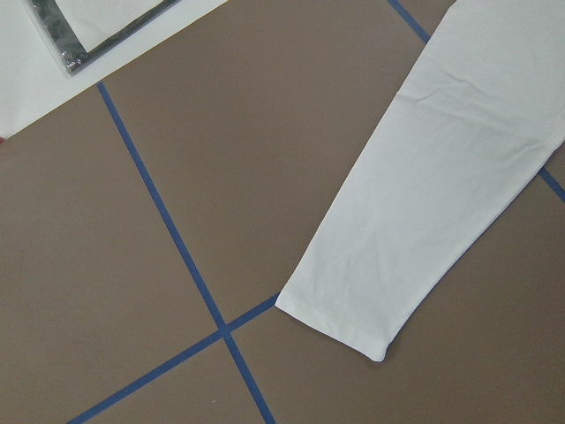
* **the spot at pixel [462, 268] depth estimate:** 44.7 cm
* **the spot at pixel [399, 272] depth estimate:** 45.6 cm
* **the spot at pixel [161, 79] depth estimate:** 57.3 cm
